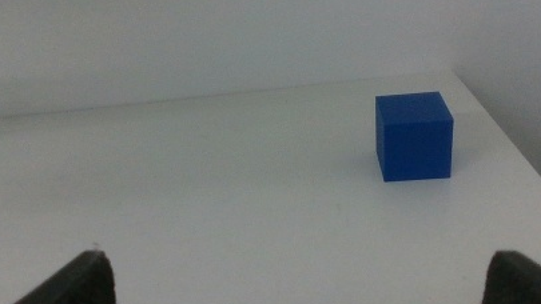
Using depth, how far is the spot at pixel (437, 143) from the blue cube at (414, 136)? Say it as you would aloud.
Two centimetres
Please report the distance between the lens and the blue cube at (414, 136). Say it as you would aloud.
Forty-five centimetres
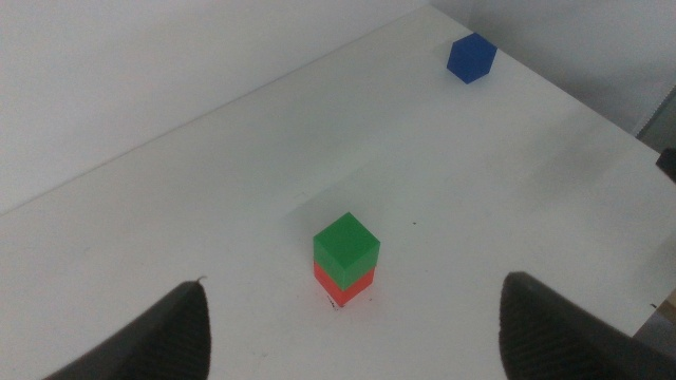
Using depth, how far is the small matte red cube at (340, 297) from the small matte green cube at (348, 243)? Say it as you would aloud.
Eight centimetres
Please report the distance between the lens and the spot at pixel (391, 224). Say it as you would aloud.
Sixty-two centimetres
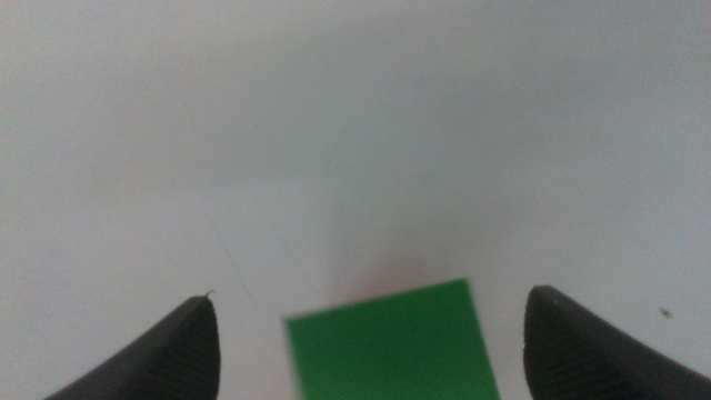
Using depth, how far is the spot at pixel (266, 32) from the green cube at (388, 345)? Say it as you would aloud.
Nineteen centimetres
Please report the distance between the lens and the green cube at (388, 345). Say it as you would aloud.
Thirteen centimetres
